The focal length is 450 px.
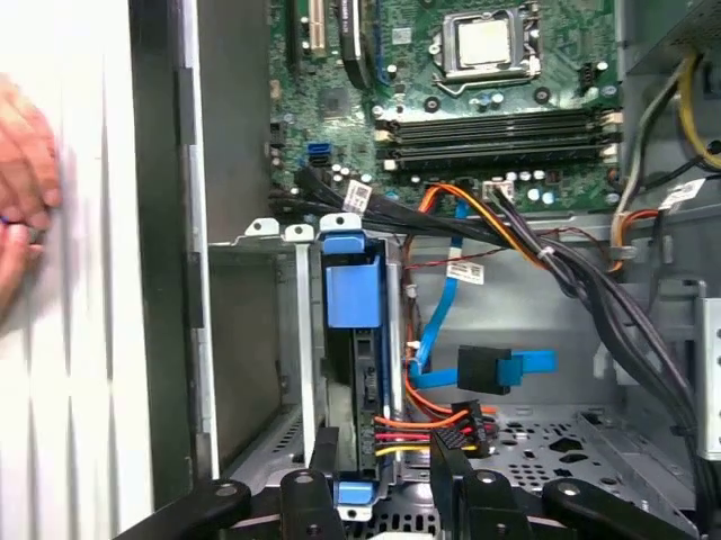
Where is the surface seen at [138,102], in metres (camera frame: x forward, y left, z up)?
(0.184, 0.092, 0.072)

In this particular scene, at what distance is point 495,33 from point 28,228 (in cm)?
41.1

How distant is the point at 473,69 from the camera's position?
0.313 metres

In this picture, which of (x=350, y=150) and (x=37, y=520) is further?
(x=37, y=520)

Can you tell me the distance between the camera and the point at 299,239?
192mm

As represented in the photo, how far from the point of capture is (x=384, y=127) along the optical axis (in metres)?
0.311

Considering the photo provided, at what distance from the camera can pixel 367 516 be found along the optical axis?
0.624 feet

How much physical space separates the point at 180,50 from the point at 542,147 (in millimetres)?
231

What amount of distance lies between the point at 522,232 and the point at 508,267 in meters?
0.079

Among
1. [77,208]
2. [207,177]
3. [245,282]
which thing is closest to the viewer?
[207,177]

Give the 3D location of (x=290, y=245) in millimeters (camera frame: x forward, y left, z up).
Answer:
(213, 33, 15)

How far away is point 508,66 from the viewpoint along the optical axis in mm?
309

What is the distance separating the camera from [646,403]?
288 mm

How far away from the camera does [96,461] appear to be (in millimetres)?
393

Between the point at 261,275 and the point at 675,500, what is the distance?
269 millimetres

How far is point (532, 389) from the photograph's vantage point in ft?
1.105

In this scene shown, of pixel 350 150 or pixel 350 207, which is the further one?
pixel 350 150

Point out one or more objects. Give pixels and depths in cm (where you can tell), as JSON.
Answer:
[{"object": "drive cage", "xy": [295, 339]}, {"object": "disk", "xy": [352, 339], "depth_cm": 19.6}, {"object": "blue data cable", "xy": [496, 365]}]
